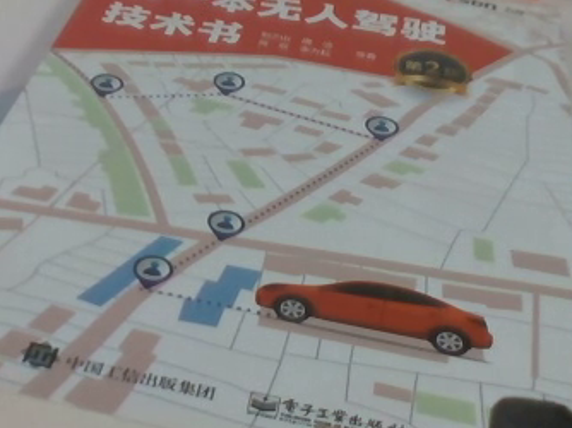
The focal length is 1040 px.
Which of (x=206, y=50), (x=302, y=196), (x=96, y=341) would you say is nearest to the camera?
(x=96, y=341)

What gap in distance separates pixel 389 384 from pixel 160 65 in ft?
0.55

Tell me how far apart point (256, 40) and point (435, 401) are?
0.608 feet

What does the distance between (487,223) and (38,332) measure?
13.7 cm

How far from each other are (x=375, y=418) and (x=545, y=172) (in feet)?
0.41

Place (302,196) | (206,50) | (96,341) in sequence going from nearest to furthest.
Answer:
(96,341), (302,196), (206,50)

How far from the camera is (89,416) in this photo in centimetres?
25.0

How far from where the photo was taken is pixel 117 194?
320mm

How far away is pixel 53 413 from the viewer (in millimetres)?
250

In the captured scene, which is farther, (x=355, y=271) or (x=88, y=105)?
(x=88, y=105)

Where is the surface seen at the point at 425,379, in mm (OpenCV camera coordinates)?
(35, 42, 267)

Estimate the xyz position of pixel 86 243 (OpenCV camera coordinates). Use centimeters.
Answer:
(-5.8, 0.9, 30.0)

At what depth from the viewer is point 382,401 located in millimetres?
258

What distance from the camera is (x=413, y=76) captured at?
38.5cm

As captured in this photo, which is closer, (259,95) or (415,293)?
(415,293)

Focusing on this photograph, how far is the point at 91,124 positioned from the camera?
348 mm

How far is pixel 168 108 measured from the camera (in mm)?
361

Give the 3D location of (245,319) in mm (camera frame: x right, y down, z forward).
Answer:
(-11, 29, 281)

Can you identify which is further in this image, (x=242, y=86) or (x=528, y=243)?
(x=242, y=86)

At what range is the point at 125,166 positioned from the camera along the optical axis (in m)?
0.33

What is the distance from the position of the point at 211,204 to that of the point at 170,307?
48mm

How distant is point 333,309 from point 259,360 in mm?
29

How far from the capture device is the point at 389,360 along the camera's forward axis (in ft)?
0.89
